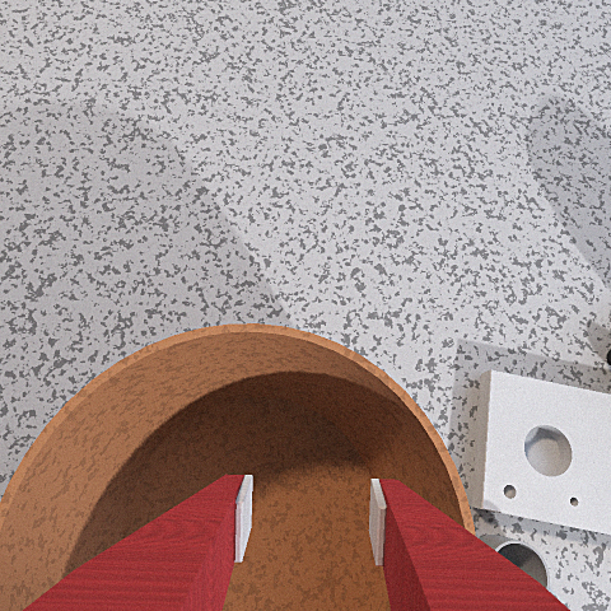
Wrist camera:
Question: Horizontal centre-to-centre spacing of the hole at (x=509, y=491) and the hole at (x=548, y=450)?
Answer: About 1.3 inches.

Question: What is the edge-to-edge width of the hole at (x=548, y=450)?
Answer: About 1.1 inches.

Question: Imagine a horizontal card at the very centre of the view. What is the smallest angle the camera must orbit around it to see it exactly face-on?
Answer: About 19°.

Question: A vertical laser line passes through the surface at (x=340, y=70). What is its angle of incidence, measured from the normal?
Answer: About 0°.

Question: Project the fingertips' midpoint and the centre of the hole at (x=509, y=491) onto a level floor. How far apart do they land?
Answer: About 4.5 inches.

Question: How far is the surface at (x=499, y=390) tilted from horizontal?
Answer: About 0°.

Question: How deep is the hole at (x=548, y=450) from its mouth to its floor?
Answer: About 0.5 inches.

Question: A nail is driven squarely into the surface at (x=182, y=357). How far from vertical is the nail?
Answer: About 86°.

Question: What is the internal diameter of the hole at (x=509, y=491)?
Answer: About 0.3 inches.

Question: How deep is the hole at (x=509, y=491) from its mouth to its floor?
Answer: About 0.2 inches.

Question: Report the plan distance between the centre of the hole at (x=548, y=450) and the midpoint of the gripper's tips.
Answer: About 5.5 inches.

